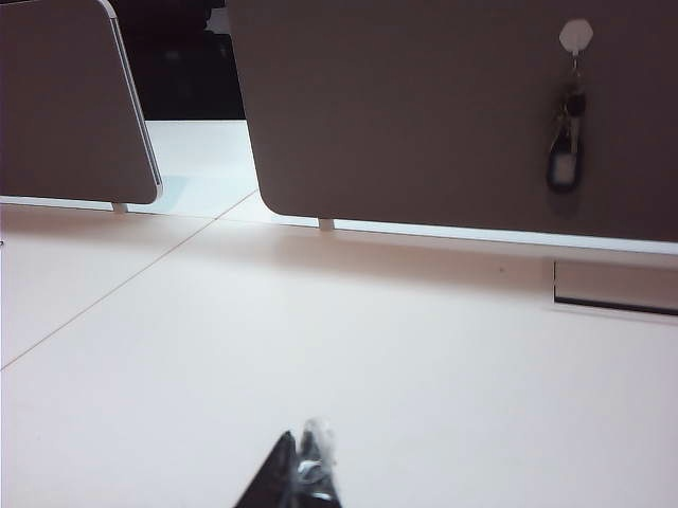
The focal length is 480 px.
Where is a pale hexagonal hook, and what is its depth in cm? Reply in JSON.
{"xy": [574, 35], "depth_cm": 49.9}
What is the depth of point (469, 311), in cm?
51.0
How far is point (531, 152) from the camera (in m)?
0.562
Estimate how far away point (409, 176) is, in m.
0.626
